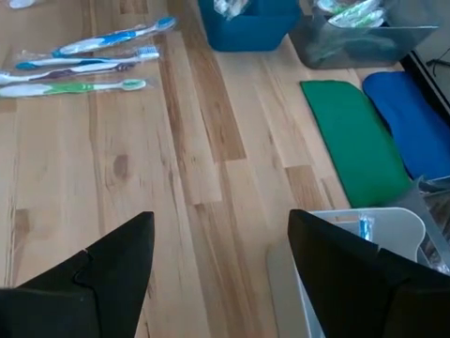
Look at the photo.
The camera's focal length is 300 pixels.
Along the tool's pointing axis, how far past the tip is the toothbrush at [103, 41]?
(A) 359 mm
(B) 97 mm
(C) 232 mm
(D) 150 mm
(A)
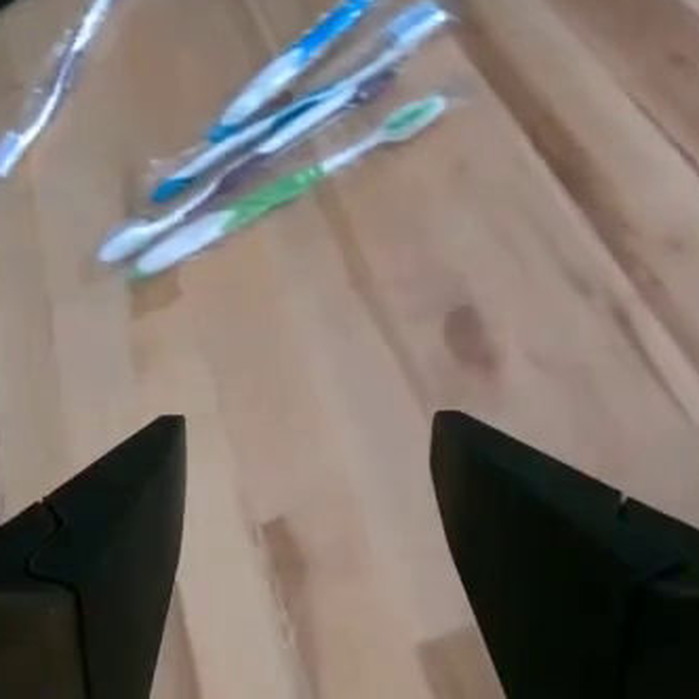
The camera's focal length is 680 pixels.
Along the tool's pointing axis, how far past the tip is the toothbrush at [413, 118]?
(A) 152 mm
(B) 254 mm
(B)
